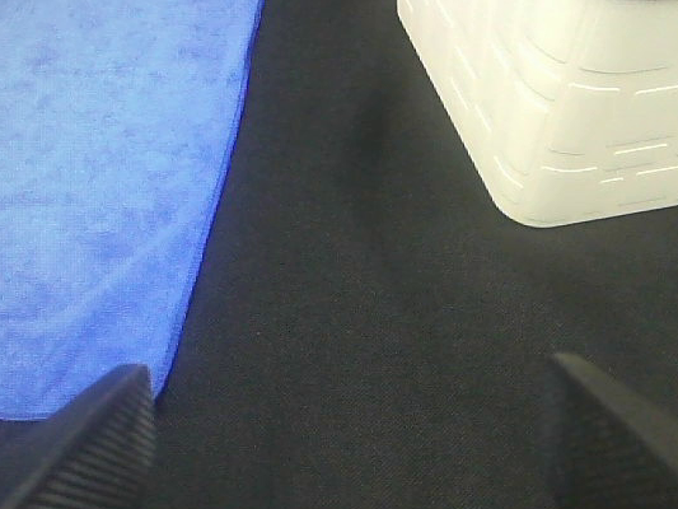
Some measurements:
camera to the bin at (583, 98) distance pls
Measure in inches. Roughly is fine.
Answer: Approximately 13 in.
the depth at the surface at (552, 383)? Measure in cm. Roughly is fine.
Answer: The surface at (552, 383) sits about 11 cm away.
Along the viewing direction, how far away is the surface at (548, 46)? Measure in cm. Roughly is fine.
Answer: About 33 cm.
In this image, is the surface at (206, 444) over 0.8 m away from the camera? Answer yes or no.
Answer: No.
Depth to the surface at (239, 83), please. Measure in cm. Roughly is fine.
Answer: Roughly 51 cm from the viewpoint.
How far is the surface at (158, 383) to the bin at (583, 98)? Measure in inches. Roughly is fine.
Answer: 11 in
